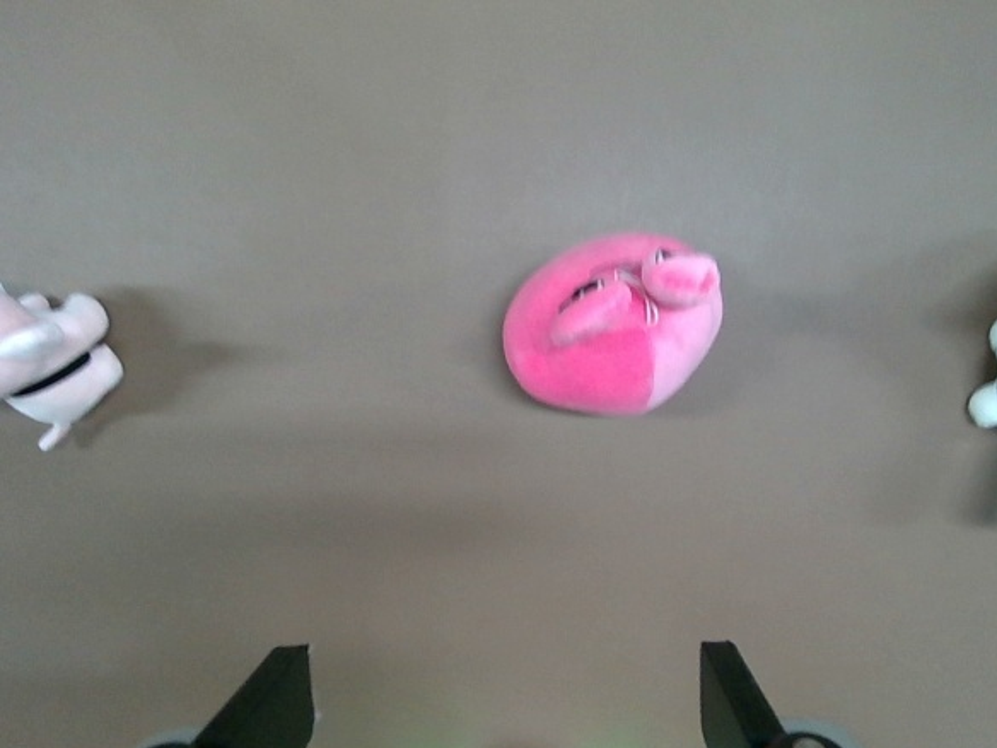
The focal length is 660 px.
Query: Lateral offset direction of the pink toy at 612,323 relative to the TCP: left or right?
Result: right
Query: Q: Based on the wrist camera image, which vertical direction must the end effector shift to point directly at the pink toy at 612,323?
Result: up
